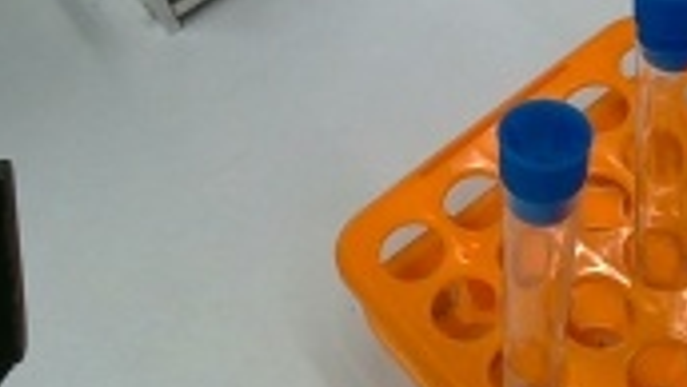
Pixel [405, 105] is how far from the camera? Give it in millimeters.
324 millimeters
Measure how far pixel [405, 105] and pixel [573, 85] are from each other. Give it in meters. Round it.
0.09 meters
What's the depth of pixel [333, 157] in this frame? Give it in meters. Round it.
0.32 meters
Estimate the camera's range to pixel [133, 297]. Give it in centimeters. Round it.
30 centimeters
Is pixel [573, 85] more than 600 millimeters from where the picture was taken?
Nope
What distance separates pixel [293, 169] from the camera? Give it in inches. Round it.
13 inches
